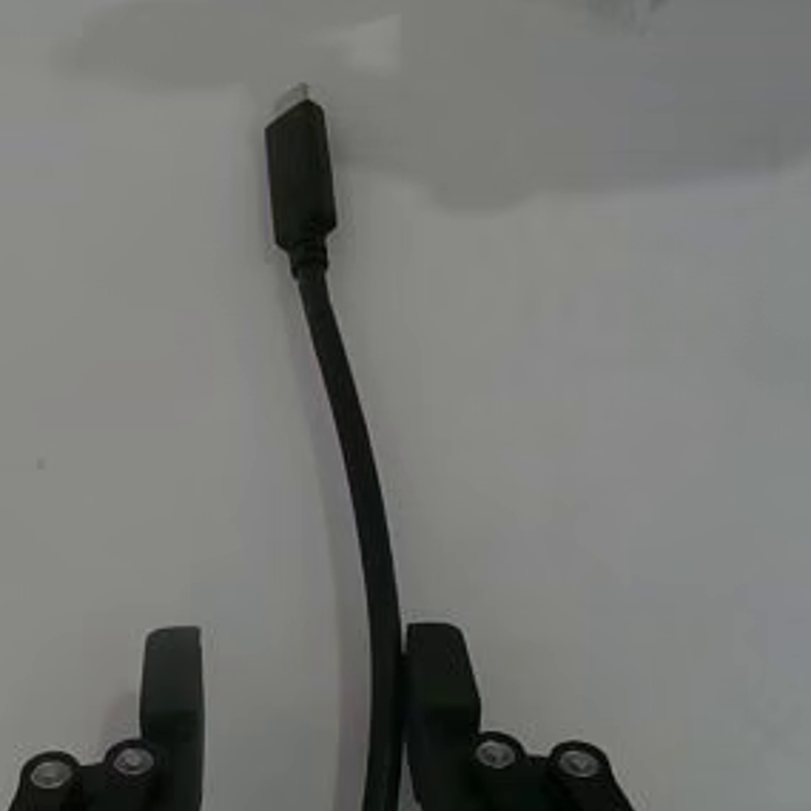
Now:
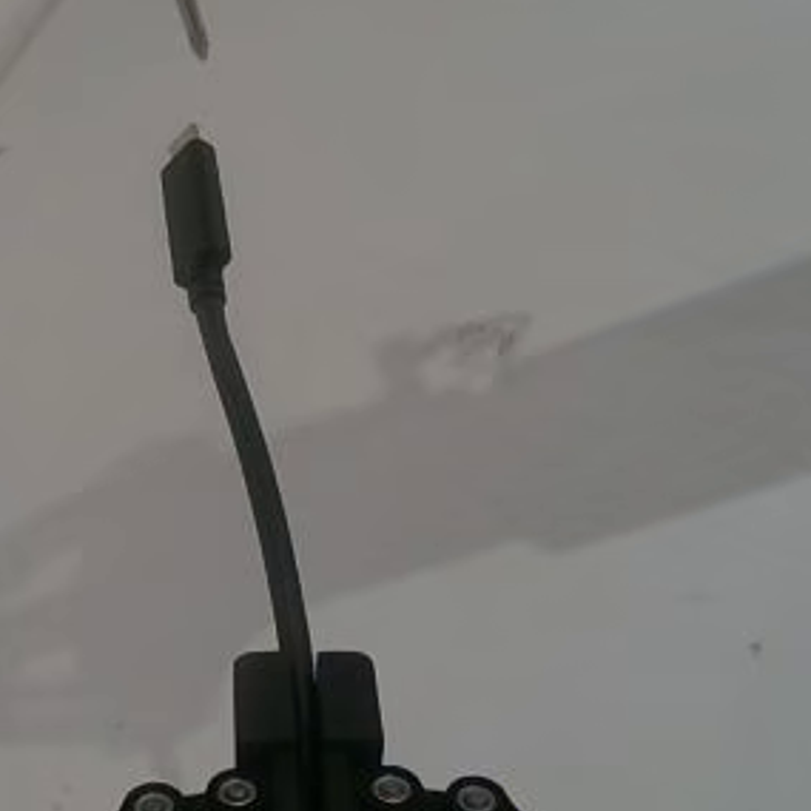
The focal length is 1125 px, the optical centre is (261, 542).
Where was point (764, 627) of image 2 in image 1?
out of view
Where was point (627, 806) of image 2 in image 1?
[771, 714]
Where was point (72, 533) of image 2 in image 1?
[6, 171]
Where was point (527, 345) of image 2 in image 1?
[699, 0]
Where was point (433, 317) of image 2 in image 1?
out of view
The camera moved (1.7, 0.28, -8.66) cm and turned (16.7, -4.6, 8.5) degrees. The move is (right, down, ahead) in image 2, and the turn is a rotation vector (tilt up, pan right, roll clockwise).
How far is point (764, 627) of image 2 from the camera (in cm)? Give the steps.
Match in image 1: out of view, so can't triangulate
Depth ~ 24.6 cm
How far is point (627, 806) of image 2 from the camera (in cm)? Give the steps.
Match in image 1: (771, 714)
Lens distortion: small
With the camera's turn undone = (771, 714) rotated by (-16.7, 4.6, -8.5) degrees = (983, 992)
Disparity in x = 983 - 627 = 356 px
Pixels from centre = 983 - 261 = 722 px
Depth = (focal length * move right - pixels from centre * move ahead) / disparity = (1125 * 1.7 - 722 * (-8.66)) / 356 = (1912.5 - (-6252.52)) / 356 = 8165.02 / 356 = 22.9 cm
